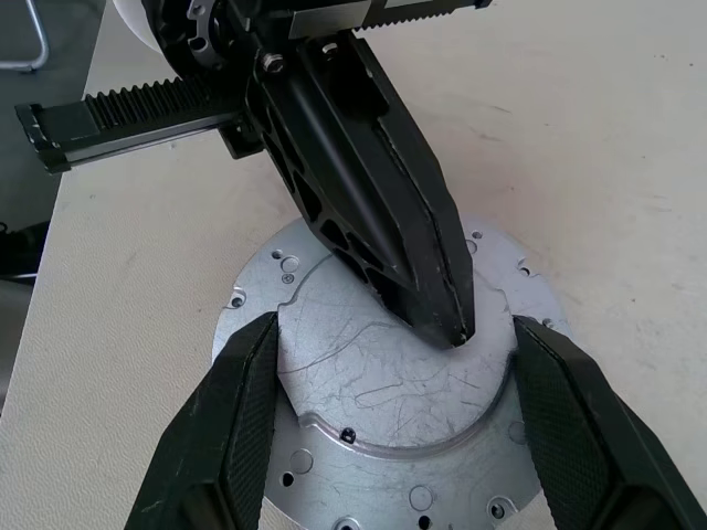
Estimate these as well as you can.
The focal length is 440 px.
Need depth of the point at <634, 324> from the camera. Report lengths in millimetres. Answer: ~154 mm
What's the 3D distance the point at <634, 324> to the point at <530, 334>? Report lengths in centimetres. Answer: ~8.7 cm
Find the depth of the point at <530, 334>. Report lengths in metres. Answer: ~0.094 m
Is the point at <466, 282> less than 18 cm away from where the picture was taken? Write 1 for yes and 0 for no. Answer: 1
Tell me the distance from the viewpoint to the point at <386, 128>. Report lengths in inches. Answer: ~3.5 in
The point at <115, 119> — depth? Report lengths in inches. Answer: ~3.9 in
